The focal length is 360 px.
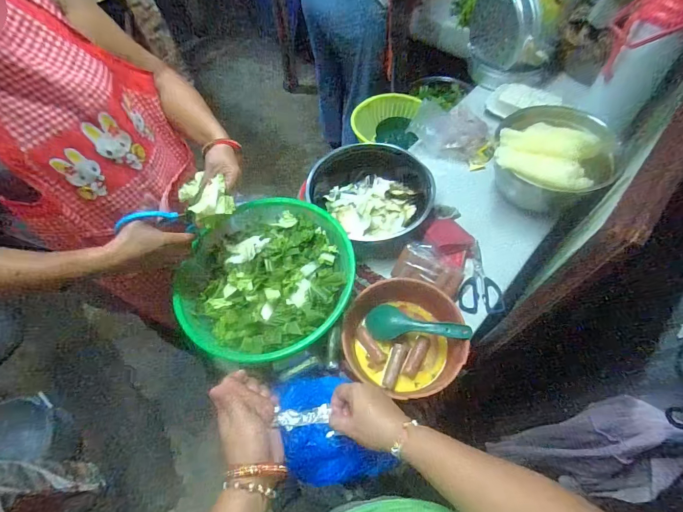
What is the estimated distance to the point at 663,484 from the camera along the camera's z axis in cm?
43.9

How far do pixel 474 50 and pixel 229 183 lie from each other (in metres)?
0.88

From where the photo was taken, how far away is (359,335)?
2.266 ft

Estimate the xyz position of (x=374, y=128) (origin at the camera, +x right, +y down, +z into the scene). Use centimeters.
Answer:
(11.2, -43.2, 120.5)

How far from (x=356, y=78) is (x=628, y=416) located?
128.5 centimetres

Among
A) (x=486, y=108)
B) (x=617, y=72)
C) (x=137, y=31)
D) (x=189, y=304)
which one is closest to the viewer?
(x=189, y=304)

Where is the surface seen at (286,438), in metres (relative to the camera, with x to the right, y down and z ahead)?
(-0.092, 0.306, 0.595)

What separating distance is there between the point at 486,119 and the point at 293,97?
165.1 cm

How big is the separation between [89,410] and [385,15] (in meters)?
1.71

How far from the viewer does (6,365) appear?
1.48 metres

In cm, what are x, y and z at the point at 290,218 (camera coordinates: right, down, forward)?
(-11.0, -8.2, 76.3)

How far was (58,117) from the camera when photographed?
1.673 feet

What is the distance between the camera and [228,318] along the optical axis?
2.130 feet

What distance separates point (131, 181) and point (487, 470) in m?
0.67

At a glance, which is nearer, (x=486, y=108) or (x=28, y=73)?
(x=28, y=73)

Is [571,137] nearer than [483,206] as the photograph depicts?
Yes

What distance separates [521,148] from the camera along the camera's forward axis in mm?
722

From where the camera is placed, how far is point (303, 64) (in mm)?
2218

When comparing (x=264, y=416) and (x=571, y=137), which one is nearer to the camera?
(x=264, y=416)

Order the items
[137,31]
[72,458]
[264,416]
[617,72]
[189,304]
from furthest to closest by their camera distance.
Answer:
[137,31], [72,458], [617,72], [189,304], [264,416]

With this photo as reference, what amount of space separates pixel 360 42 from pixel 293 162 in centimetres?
75.7

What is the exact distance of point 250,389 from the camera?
0.46 metres

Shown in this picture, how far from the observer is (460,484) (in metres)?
0.37
